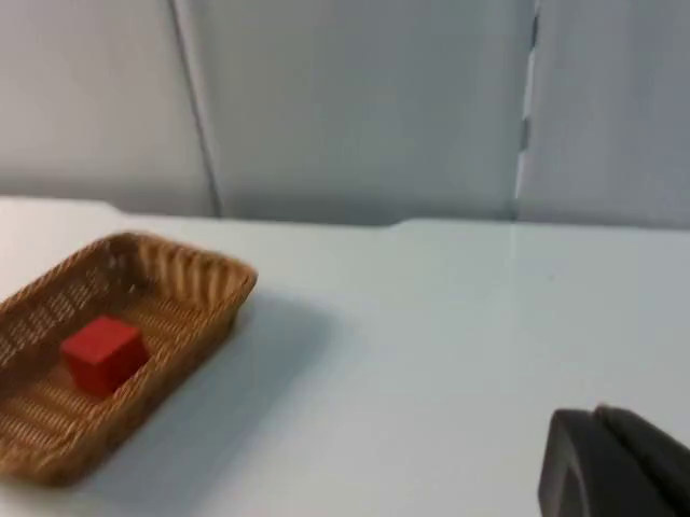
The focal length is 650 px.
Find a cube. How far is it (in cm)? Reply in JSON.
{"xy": [102, 352], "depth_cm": 58.3}
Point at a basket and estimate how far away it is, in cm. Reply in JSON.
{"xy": [183, 276], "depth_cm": 70.5}
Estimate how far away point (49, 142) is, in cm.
90.2
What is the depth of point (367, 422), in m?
0.574
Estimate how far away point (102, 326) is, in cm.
61.2
